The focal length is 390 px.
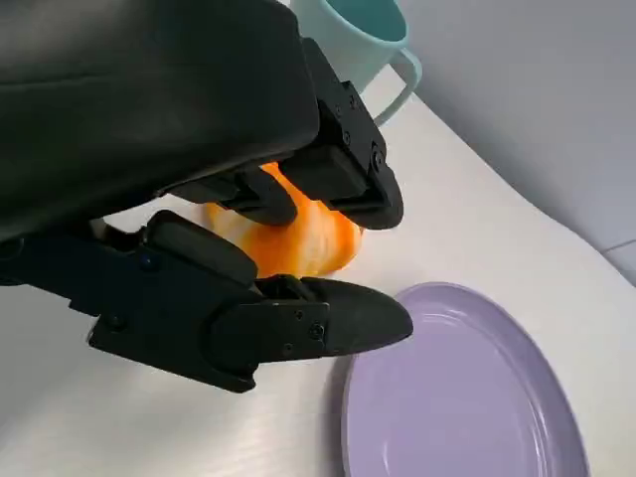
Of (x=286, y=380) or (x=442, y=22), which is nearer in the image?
(x=286, y=380)

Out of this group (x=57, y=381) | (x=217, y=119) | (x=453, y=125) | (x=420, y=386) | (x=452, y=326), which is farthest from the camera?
(x=453, y=125)

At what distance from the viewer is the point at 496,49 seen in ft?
1.319

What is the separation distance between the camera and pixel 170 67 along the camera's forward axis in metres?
0.060

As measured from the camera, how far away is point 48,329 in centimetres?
17.6

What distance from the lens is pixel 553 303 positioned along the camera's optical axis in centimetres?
38.9

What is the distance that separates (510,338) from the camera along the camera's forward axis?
11.91 inches

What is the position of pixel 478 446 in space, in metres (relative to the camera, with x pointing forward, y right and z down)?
(0.261, 0.104, 0.140)

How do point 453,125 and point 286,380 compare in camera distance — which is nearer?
point 286,380

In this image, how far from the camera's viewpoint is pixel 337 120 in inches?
4.45

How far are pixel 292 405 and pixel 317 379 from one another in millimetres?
22

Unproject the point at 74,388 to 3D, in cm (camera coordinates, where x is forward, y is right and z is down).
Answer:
(17.1, -11.0, 6.6)

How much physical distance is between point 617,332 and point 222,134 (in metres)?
0.512

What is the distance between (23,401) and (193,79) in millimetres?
171

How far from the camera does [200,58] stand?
6.3 cm

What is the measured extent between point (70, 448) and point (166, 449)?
0.039 meters

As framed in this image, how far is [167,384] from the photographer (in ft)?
0.625

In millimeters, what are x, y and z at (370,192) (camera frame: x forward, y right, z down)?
(140, 17, -17)

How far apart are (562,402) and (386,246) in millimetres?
178

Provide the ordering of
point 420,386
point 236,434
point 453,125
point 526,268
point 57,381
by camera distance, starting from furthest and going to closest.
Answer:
point 453,125 → point 526,268 → point 420,386 → point 236,434 → point 57,381

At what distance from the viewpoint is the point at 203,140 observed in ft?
0.208

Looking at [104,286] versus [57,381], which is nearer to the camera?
[104,286]

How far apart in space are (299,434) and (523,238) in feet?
1.064
